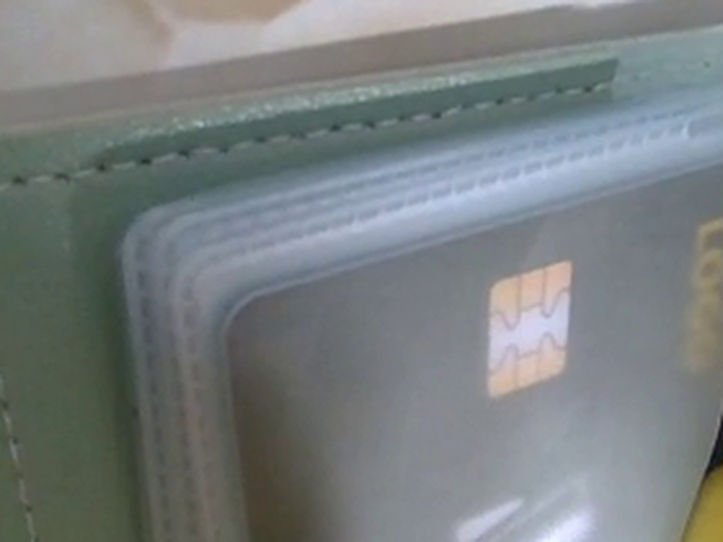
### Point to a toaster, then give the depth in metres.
not in the image

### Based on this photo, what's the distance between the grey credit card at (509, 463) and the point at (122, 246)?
0.041 m

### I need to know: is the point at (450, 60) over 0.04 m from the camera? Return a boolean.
true

